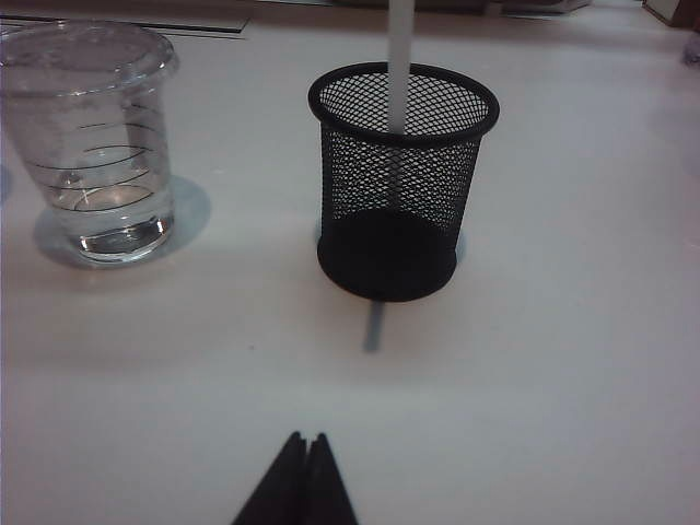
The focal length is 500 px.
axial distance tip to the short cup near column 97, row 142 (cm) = 15.9
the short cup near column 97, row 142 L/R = left
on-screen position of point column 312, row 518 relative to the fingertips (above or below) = below
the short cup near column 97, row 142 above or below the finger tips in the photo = above
